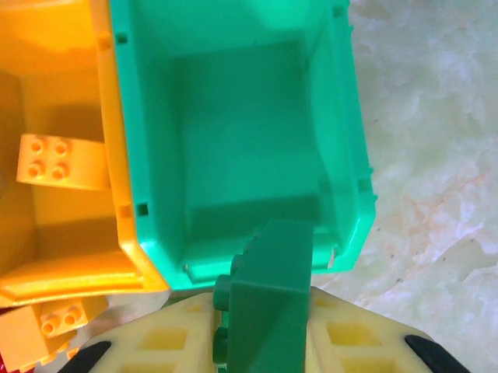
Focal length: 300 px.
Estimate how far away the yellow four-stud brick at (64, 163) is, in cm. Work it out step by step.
Actual span ≈ 3.2 cm
Endpoints: (62, 187), (67, 138)
Apparent span = √((67 − 62)² + (187 − 138)²) = 49 px
Distance from the camera = focal length × actual span ÷ apparent span = 300 × 3.2 ÷ 49 = 19.6 cm
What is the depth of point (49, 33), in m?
0.181
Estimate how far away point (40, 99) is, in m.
0.233
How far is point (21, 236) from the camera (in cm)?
21.8
